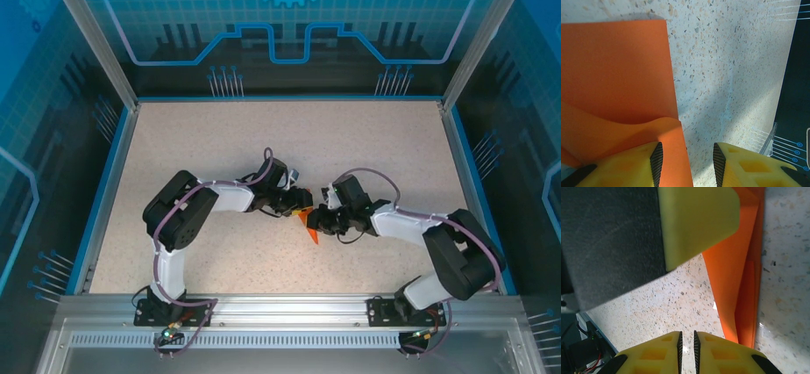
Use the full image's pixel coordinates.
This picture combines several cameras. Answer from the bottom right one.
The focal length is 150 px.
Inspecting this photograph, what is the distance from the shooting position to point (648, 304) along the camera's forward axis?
0.197 metres

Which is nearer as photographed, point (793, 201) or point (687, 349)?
point (793, 201)

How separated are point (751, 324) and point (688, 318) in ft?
0.203

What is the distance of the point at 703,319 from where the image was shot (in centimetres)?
13.4

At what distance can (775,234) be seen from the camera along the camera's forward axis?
84 millimetres

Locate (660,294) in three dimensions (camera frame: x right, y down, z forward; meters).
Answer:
(-0.029, 0.014, 0.173)

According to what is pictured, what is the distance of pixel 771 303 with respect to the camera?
0.092 metres

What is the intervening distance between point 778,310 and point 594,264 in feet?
0.317

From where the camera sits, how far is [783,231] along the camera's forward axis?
0.264ft

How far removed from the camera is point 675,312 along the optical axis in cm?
16.1

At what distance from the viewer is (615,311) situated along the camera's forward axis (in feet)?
0.955

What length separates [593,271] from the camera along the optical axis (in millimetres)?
48

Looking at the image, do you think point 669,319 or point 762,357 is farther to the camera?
point 669,319

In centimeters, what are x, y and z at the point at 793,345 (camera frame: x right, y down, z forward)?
(6.3, 3.7, 8.8)

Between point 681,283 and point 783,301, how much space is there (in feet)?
0.275

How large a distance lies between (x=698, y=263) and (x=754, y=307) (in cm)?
5.4

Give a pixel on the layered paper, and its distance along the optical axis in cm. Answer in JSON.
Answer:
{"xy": [736, 284], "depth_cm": 10.3}

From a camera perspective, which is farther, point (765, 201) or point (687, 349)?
point (687, 349)
